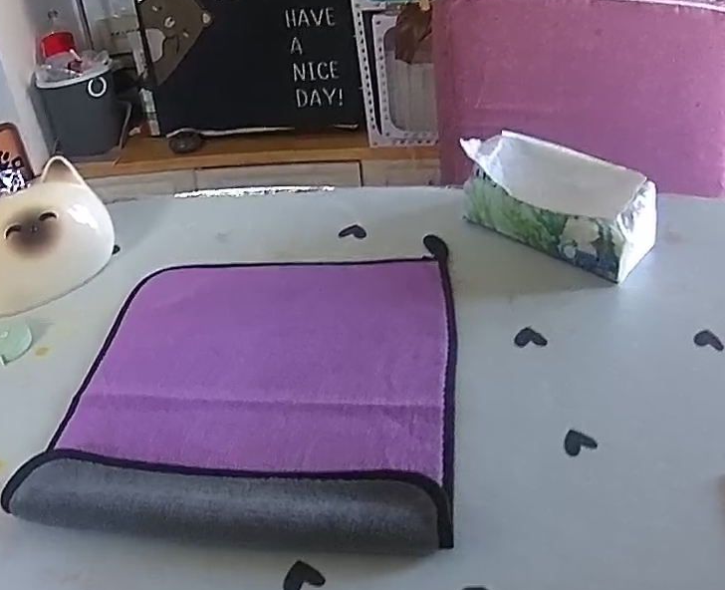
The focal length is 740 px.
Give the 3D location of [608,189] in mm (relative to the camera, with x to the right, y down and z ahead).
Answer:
(219, -97, 628)

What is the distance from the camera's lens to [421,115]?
6.458ft

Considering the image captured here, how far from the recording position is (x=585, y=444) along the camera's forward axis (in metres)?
0.496

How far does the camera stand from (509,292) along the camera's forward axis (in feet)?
2.111

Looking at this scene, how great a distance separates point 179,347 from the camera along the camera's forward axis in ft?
1.971

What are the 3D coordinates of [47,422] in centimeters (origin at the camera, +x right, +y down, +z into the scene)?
(-24.7, 9.7, 53.9)

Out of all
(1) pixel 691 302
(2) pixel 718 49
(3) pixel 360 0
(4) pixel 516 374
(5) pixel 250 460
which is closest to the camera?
(5) pixel 250 460

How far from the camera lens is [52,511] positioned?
17.66 inches

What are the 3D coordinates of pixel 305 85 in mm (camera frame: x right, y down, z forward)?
(-143, -591, 2026)

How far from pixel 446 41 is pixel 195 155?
2.806 ft

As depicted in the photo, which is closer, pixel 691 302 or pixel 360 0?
pixel 691 302

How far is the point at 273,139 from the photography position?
2126 mm

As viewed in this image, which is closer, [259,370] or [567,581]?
[567,581]

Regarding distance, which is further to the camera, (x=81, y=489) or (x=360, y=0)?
(x=360, y=0)

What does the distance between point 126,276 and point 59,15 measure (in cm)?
190.8

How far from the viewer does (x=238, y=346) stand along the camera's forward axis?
59.6 cm

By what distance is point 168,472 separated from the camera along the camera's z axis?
1.568 feet

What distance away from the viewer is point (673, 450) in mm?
486

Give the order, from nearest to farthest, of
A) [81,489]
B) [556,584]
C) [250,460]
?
[556,584] → [81,489] → [250,460]

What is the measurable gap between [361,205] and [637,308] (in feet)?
1.005

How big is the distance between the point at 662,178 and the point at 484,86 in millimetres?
501

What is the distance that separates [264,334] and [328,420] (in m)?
0.115

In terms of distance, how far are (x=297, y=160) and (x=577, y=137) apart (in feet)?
2.603
